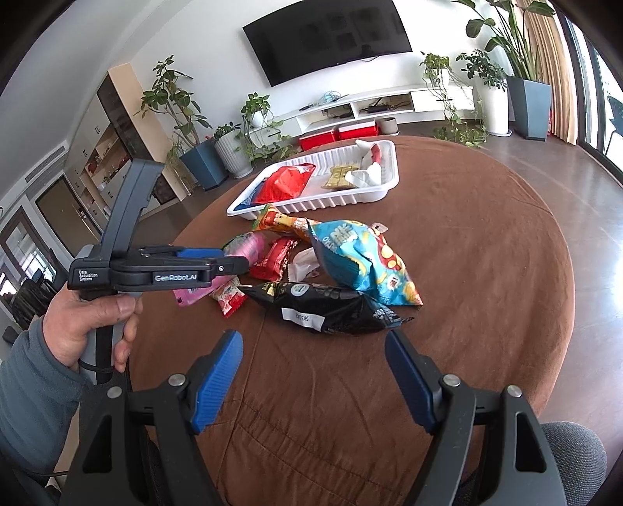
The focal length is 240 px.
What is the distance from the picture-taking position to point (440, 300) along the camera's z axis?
173mm

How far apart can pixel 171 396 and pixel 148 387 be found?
22.6cm

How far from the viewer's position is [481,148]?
48.11 inches

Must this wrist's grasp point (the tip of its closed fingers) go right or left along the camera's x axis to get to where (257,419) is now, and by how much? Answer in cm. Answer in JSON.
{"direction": "left", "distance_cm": 4.3}

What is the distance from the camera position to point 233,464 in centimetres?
12.9

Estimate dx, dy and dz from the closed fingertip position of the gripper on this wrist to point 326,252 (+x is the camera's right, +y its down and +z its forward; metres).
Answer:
(0.008, -0.048, 0.032)

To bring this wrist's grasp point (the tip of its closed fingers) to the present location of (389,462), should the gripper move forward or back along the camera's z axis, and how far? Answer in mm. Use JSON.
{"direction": "back", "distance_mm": 23}

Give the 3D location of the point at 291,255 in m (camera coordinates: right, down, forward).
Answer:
(-0.024, -0.018, 0.278)

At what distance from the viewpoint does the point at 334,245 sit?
154 millimetres

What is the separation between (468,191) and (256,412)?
340 mm

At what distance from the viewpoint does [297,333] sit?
20.2cm

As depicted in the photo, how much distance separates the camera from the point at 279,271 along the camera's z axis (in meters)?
0.253

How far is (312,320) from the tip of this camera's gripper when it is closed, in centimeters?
5.2

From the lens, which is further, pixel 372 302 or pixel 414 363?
pixel 372 302

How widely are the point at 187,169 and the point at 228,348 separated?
3.224 m

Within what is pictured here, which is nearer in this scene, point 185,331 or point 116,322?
point 116,322

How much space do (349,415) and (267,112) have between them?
2491 mm

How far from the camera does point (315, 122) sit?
1987 millimetres

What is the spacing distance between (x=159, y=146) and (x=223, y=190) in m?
1.321

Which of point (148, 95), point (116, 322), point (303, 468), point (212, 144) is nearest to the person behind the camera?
point (303, 468)

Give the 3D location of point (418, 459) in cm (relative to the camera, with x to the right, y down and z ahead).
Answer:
(6.4, 11.4, 10.0)

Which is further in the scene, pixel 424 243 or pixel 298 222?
pixel 298 222

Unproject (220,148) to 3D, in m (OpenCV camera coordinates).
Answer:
(-0.957, -1.260, 2.118)

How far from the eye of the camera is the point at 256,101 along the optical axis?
1809 millimetres

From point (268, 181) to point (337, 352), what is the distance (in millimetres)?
279

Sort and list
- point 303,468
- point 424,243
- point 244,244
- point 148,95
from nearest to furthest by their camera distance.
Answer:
point 303,468
point 424,243
point 244,244
point 148,95

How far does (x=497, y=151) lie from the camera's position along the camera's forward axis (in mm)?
1142
